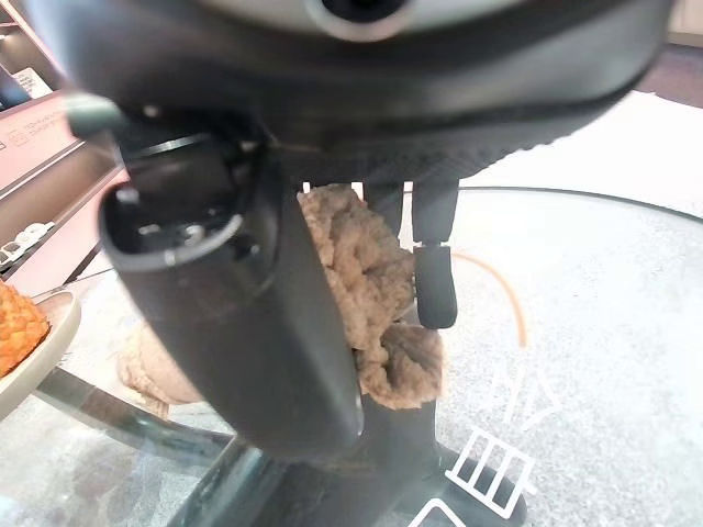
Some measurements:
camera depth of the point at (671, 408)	10 cm.
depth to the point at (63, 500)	21 cm.
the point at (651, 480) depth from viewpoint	10 cm.
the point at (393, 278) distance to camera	10 cm.
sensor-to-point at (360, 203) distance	10 cm.
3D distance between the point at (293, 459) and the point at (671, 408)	12 cm.
